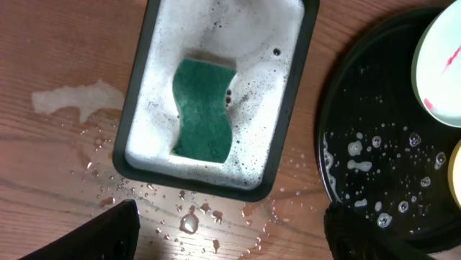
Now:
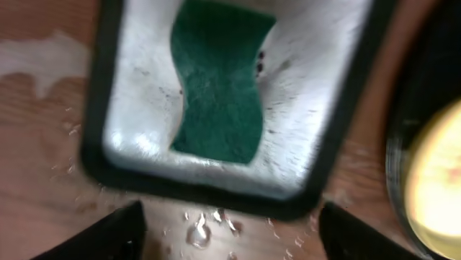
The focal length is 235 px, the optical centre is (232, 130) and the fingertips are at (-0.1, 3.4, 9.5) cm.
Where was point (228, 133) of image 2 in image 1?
[209, 140]
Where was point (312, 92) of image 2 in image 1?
[263, 115]
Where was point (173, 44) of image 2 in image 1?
[174, 87]
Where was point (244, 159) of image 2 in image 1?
[220, 158]
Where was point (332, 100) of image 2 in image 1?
[276, 120]
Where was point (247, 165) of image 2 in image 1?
[222, 164]
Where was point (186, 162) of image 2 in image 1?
[181, 164]
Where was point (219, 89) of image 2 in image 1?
[202, 113]
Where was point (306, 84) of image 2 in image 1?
[259, 109]
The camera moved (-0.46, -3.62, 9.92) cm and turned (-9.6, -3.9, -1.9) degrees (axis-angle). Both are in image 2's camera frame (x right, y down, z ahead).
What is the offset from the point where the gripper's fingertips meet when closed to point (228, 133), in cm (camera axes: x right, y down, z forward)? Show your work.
In image 1: (209, 140)
Lens distortion: small
Corrected for the turn = (209, 140) rotated by (9.6, 3.9, 1.9) degrees = (225, 100)
Parallax in y = 100 - 133 = -33 px
Pixels from centre = 100 - 130 = -30 px
Depth = (focal length * move down - pixels from centre * move ahead) / parallax = (235 * (-3.62) - (-30) * 9.92) / (-33) = (-850.7 - (-297.6)) / (-33) = -553.1 / (-33) = 16.8 cm
Right of the camera = (x - centre x) * depth / focal length = (228 - 232) * 16.8 / 235 = -0.3 cm
Down from the camera = (y - centre y) * depth / focal length = (133 - 130) * 16.8 / 235 = 0.2 cm
Offset = (right, down, depth) - fingertips = (-0.3, 0.2, 16.8) - (-0.1, 3.4, 9.5) = (-0.2, -3.2, 7.3) cm
Between the fingers? no
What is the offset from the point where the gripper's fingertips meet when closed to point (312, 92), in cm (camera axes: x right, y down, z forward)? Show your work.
In image 1: (263, 115)
Lens distortion: small
Corrected for the turn = (263, 115) rotated by (9.6, 3.9, 1.9) degrees = (282, 76)
Parallax in x = 282 - 312 = -30 px
Pixels from centre = 282 - 232 = 50 px
Depth = (focal length * move right - pixels from centre * move ahead) / parallax = (235 * (-0.46) - 50 * 9.92) / (-30) = (-108.1 - 496) / (-30) = -604.1 / (-30) = 20.1 cm
Right of the camera = (x - centre x) * depth / focal length = (312 - 232) * 20.1 / 235 = 6.8 cm
Down from the camera = (y - centre y) * depth / focal length = (92 - 130) * 20.1 / 235 = -3.3 cm
Offset = (right, down, depth) - fingertips = (6.8, -3.3, 20.1) - (-0.1, 3.4, 9.5) = (6.9, -6.7, 10.6) cm
Between the fingers? no
